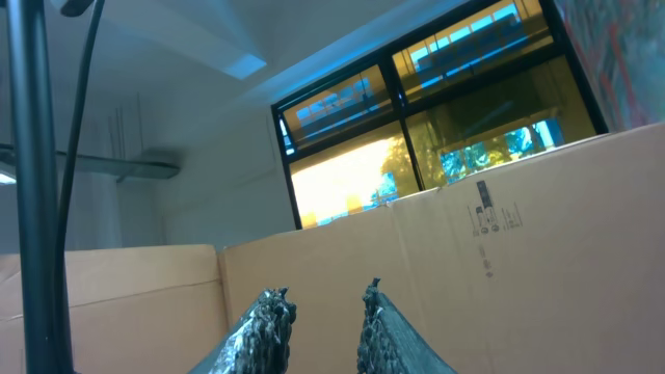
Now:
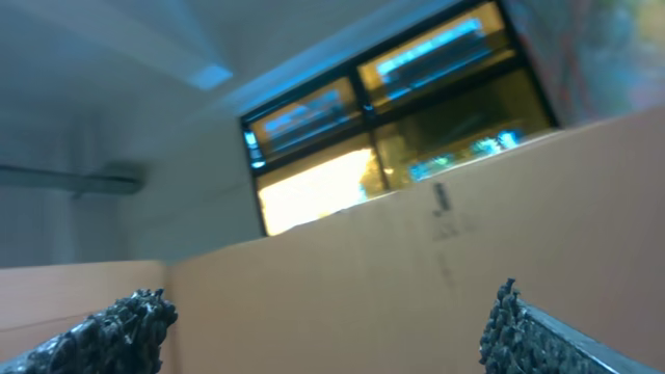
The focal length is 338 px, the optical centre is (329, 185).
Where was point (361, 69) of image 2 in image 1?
[393, 56]
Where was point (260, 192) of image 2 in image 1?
[292, 178]
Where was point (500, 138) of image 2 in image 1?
[534, 126]
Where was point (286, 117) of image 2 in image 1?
[317, 105]
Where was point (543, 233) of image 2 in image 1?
[582, 231]
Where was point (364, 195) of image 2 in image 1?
[392, 181]
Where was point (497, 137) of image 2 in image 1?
[531, 125]
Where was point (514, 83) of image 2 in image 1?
[552, 71]
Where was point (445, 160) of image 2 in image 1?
[476, 148]
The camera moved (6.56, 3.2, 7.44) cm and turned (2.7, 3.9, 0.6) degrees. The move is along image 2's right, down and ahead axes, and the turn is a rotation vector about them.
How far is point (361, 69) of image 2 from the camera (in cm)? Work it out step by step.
Same point in image 1: (393, 56)
Lens distortion: small
Without the rotation = (393, 56) rotated by (-2.7, -3.9, -0.6) degrees = (367, 75)
Parallax in x = 367 - 361 = 6 px, too small to triangulate
Estimated depth: about 315.6 cm
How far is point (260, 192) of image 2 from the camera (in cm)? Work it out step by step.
Same point in image 1: (292, 178)
Lens distortion: small
Without the rotation = (292, 178) rotated by (-2.7, -3.9, -0.6) degrees = (269, 194)
Parallax in x = 269 - 260 = 9 px, too small to triangulate
Estimated depth: about 338.3 cm
